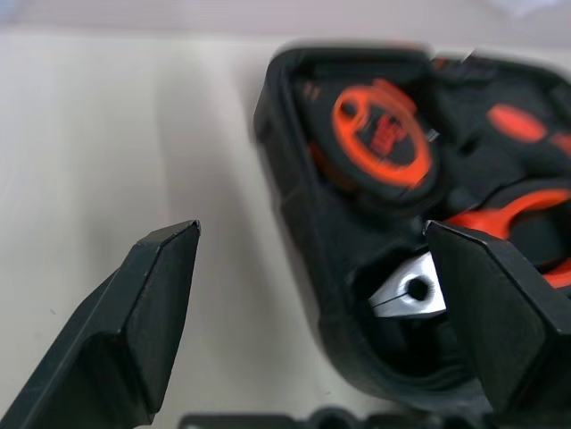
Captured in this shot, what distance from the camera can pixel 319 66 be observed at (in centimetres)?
14.4

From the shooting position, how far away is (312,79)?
14.2cm

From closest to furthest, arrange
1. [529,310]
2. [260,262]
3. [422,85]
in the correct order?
[529,310]
[260,262]
[422,85]

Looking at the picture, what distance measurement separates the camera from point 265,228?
13.1 cm

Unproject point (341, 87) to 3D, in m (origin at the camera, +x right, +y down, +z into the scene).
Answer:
(0.023, -0.054, 0.146)

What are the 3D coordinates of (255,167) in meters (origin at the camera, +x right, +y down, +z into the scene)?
(-0.012, -0.020, 0.141)

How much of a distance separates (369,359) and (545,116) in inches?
7.17

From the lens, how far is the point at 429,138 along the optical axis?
153mm

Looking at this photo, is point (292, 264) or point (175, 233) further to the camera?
point (292, 264)

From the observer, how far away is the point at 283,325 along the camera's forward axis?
114 mm

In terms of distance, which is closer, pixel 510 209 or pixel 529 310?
pixel 529 310

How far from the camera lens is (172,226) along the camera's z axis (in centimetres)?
9.2

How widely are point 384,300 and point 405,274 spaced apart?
1.2 cm

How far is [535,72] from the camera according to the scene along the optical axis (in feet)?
0.66

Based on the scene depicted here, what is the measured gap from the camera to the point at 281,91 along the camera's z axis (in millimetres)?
130

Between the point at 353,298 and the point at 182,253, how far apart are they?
0.05 meters

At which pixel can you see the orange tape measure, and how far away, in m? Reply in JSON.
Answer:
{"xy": [382, 142], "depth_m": 0.140}
